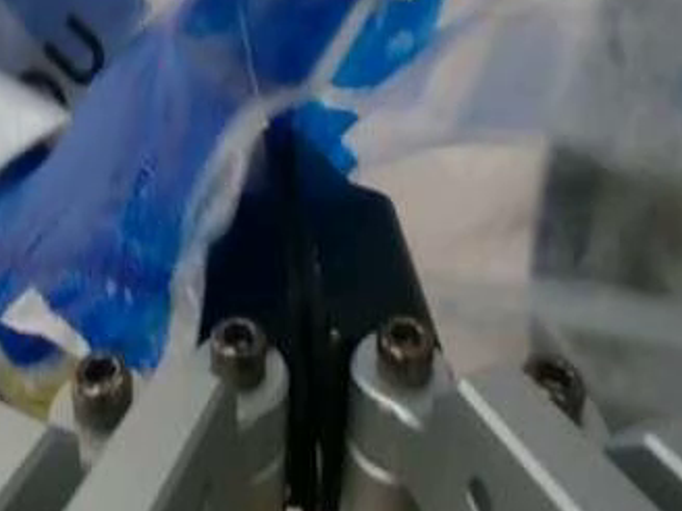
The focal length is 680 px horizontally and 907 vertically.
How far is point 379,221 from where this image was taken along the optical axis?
122 mm

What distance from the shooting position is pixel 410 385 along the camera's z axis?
3.72 inches

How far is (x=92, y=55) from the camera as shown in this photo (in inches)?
13.39

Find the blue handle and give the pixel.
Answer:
(184,115)

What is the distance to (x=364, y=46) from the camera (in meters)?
0.128

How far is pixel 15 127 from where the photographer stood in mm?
239

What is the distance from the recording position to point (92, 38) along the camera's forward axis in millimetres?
336

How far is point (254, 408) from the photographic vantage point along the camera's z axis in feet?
0.290
